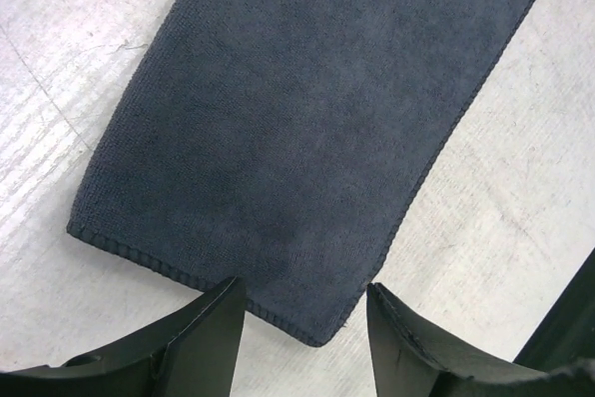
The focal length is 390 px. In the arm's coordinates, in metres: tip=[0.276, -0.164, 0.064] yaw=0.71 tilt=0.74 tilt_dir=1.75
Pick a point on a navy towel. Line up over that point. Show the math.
Navy towel: at (278, 130)
Where the gripper would land: (267, 256)
Gap right in the image ~ 0.007 m
Gap up in the image ~ 0.059 m
Image right, in the arm's axes = (cos(yaw), sin(yaw)) = (cos(0.71), sin(0.71)) = (0.758, 0.652)
Image up, in the arm's axes = (-sin(yaw), cos(yaw)) = (-0.652, 0.758)
Move = gap right * image right + gap up * image up = 0.007 * (0.758, 0.652) + 0.059 * (-0.652, 0.758) = (-0.033, 0.049) m
New position = tip + move = (0.276, -0.164) + (-0.033, 0.049) = (0.243, -0.115) m
Length of the move = sqrt((-0.033)**2 + 0.049**2) = 0.059 m
Lined up already (within 0.02 m)? 0.059 >= 0.02, so no
